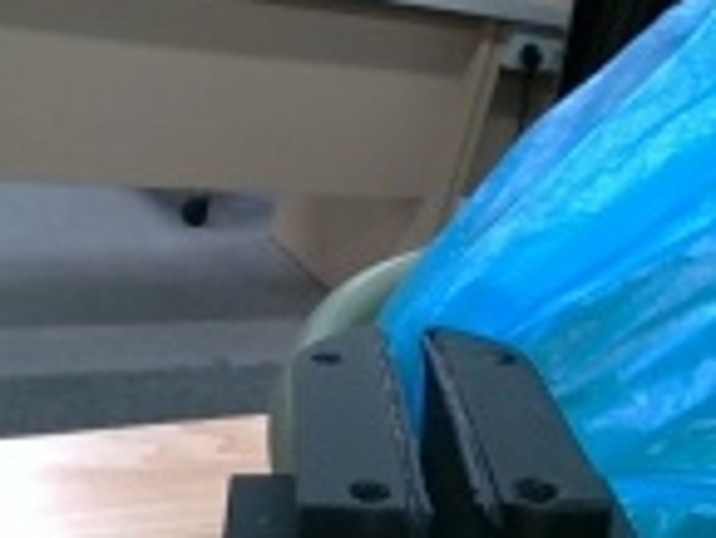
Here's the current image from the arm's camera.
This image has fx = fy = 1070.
The light wooden desk located at 81,41 has a depth from the camera of 1.59 m.
Of the surface at 150,209 and the surface at 140,535, the one with the larger depth is the surface at 150,209.
Between the surface at 348,219 and the surface at 274,81, the object deeper in the scene is the surface at 348,219.
Looking through the camera, the surface at 234,51 is about 1.73 m away.
